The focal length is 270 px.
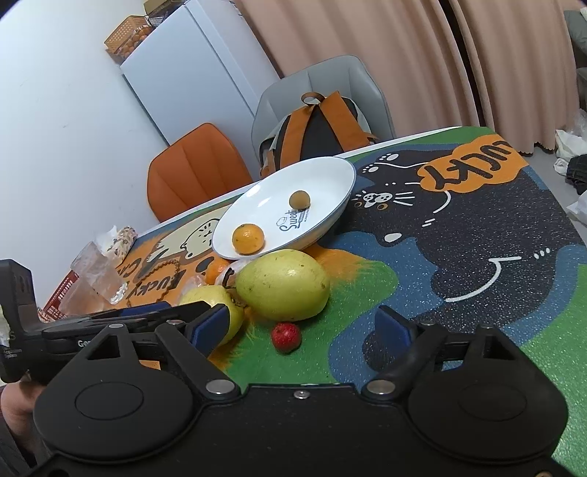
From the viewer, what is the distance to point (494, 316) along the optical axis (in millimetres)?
151

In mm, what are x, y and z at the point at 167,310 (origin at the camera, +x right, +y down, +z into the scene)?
(-93, 48, 170)

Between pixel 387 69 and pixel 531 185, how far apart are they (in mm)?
1270

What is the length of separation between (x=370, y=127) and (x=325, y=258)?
52.4cm

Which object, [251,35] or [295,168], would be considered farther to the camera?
[251,35]

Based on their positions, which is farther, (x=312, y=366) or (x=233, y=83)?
(x=233, y=83)

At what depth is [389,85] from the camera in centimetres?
121.2

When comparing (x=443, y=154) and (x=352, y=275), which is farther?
(x=443, y=154)

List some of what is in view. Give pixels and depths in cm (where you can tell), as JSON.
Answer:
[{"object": "red basket", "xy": [59, 305]}, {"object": "small red fruit", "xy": [285, 336], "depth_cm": 20.7}]

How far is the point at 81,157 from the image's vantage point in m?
0.795

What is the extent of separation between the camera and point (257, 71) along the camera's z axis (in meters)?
1.063

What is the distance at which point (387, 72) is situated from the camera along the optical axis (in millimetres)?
1167

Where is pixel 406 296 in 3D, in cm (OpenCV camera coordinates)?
(8.3, 4.3, 20.4)

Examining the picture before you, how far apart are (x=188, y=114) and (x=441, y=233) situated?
1198 millimetres

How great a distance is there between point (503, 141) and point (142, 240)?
2.816 ft

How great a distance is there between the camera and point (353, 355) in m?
0.187

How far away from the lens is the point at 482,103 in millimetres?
1099

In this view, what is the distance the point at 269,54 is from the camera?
1.231 m
